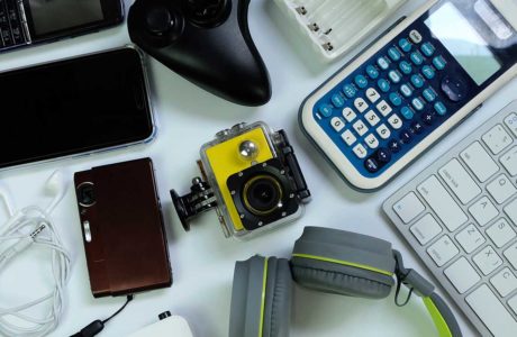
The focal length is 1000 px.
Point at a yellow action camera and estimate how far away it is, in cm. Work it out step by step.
Pixel: (246, 181)
Opposite edges: (174, 206), (297, 163)
Apparent size = √((297 − 174)² + (206 − 163)²) = 130 px
Physical size ≈ 8.8 cm
Depth = focal length × physical size ÷ apparent size = 1000 × 8.8 ÷ 130 = 67.7 cm
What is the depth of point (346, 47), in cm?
69.3
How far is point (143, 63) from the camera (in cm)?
71.5
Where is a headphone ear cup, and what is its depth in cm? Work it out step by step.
Pixel: (343, 263)
Opposite edges: (292, 253), (392, 273)
Apparent size = √((392 − 292)² + (273 − 253)²) = 102 px
Physical size ≈ 6.5 cm
Depth = focal length × physical size ÷ apparent size = 1000 × 6.5 ÷ 102 = 63.7 cm
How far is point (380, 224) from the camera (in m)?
0.70
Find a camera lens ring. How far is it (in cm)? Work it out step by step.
Pixel: (262, 194)
Opposite edges: (248, 210), (277, 179)
Apparent size = √((277 − 248)² + (210 − 179)²) = 42 px
Physical size ≈ 2.8 cm
Depth = focal length × physical size ÷ apparent size = 1000 × 2.8 ÷ 42 = 66.7 cm
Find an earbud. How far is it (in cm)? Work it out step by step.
Pixel: (55, 189)
Opposite edges: (51, 212), (57, 170)
Apparent size = √((57 − 51)² + (212 − 170)²) = 42 px
Physical size ≈ 3.1 cm
Depth = focal length × physical size ÷ apparent size = 1000 × 3.1 ÷ 42 = 73.8 cm
